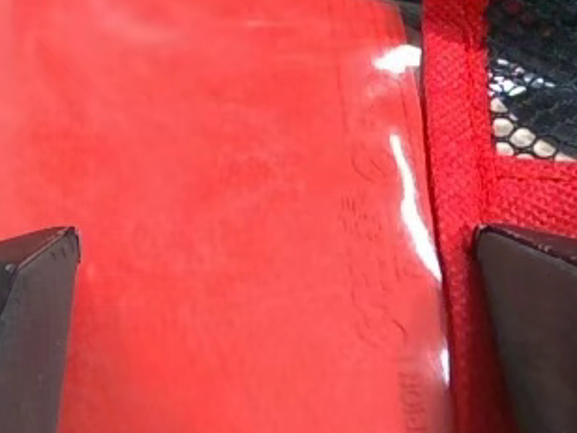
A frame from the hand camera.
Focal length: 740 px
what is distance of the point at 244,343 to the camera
105 millimeters.
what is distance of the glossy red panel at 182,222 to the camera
113 millimeters.
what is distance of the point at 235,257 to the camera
110 millimeters.
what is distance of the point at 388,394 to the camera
101 millimeters.
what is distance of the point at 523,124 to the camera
117 millimeters.
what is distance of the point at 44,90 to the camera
124 millimeters.
